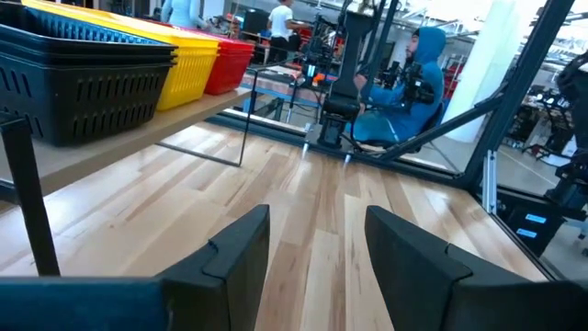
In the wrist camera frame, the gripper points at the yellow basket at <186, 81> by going up.
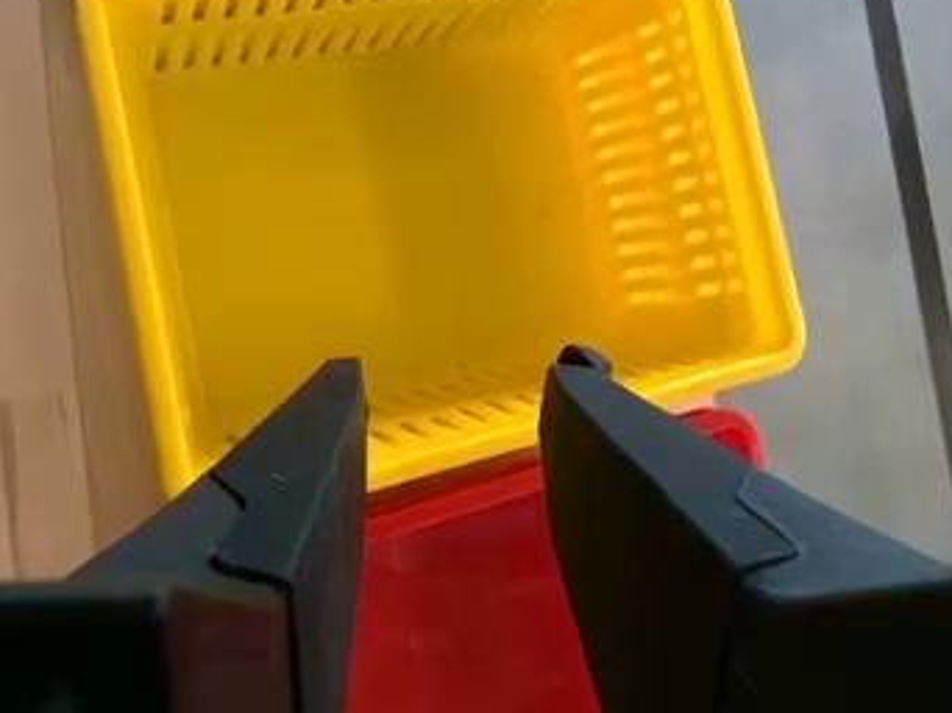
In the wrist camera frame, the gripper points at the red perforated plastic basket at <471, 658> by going down.
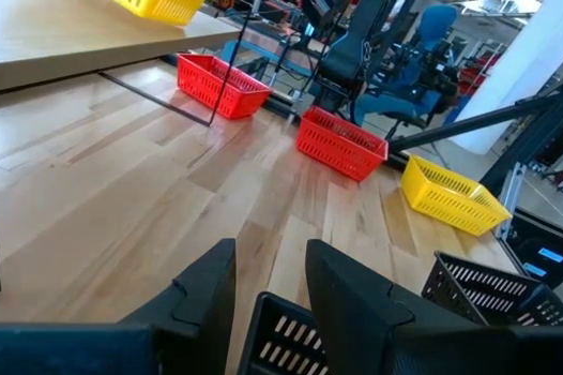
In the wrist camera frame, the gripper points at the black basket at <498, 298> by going down.
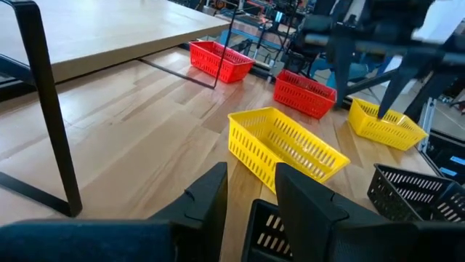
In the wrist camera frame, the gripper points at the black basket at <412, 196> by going down.
